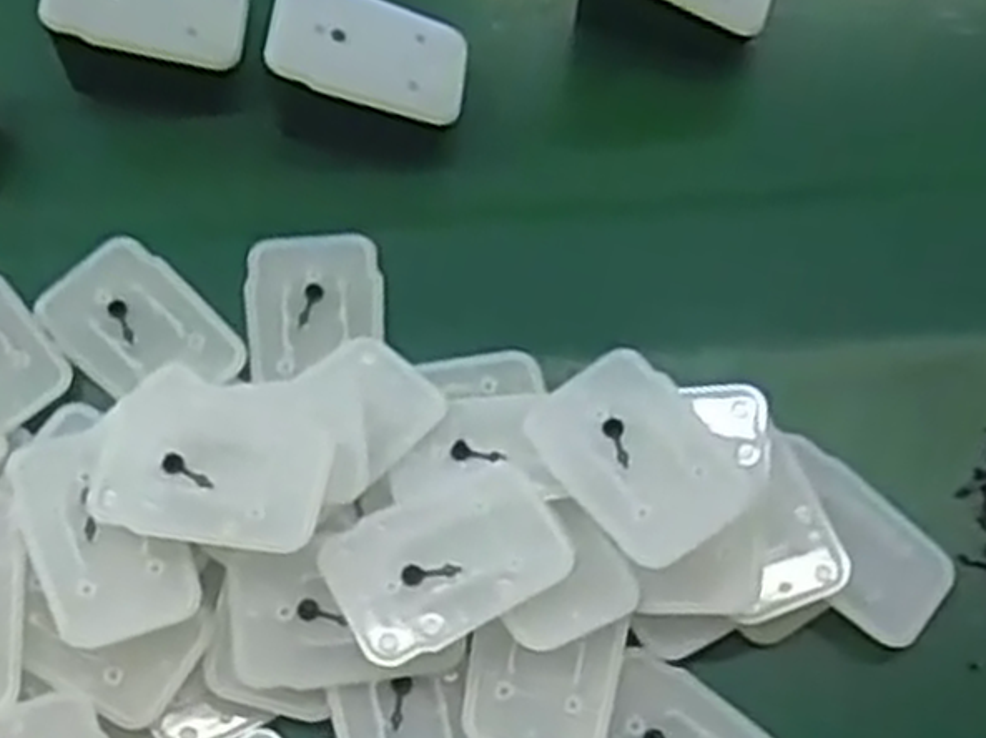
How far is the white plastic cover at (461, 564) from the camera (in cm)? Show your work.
Opposite edges: (343, 614), (549, 505)
True size: about 7.0 cm
Size in the image = sqrt((549 - 343)^2 + (614 - 505)^2) = 233 px
Focal length: about 1270 px
Depth = focal length * true size / size in the image = 1270 * 7.0 / 233 = 38.2 cm
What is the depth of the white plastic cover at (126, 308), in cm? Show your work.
Opposite edges: (94, 250), (227, 382)
True size: about 6.3 cm
Size in the image = sqrt((227 - 94)^2 + (382 - 250)^2) = 187 px
Depth = focal length * true size / size in the image = 1270 * 6.3 / 187 = 42.8 cm
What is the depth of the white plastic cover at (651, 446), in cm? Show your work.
Opposite edges: (572, 378), (708, 539)
True size: about 6.4 cm
Size in the image = sqrt((708 - 572)^2 + (539 - 378)^2) = 211 px
Depth = focal length * true size / size in the image = 1270 * 6.4 / 211 = 38.5 cm
